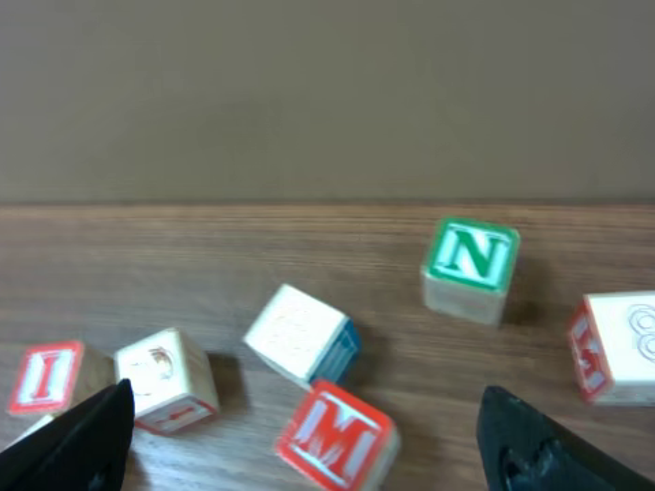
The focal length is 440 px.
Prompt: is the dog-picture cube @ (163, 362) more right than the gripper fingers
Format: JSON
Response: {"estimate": false}

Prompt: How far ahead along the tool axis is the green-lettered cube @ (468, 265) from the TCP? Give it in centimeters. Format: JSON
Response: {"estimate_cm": 7.7}

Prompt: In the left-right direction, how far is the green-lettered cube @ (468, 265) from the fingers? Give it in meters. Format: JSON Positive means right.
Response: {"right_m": 0.061}

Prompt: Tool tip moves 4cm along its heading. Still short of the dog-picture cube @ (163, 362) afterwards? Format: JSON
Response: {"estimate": true}

